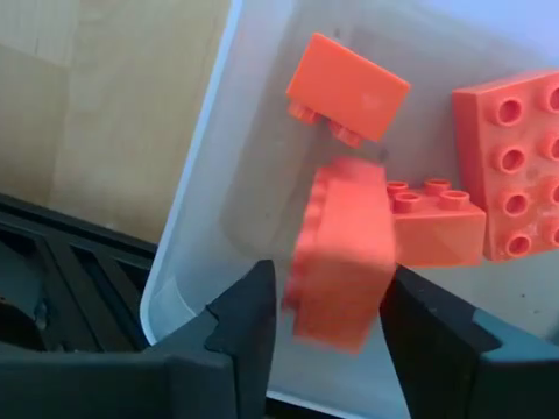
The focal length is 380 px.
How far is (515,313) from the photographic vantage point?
0.17 meters

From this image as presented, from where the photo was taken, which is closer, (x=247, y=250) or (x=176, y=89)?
(x=176, y=89)

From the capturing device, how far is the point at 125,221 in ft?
0.52

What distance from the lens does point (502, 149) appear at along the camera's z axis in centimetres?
12.2

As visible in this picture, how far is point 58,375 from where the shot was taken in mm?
35

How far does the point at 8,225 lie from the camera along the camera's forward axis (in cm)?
13.8

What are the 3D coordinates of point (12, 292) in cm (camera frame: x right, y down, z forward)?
(-9.1, 2.8, 12.9)

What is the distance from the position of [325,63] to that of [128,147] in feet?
0.29

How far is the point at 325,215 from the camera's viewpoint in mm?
96

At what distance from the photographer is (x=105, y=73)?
13.9cm

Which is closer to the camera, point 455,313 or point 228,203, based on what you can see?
point 455,313

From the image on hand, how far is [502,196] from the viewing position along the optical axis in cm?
12.6

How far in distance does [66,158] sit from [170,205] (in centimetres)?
4.4

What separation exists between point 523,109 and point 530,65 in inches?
1.32

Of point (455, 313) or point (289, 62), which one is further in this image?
point (289, 62)

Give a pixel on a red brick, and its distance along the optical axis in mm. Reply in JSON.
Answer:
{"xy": [341, 268], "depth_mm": 87}

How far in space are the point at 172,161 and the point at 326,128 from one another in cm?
6.2

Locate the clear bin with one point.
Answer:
(207, 221)

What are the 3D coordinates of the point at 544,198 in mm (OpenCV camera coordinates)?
(91, -4, 127)
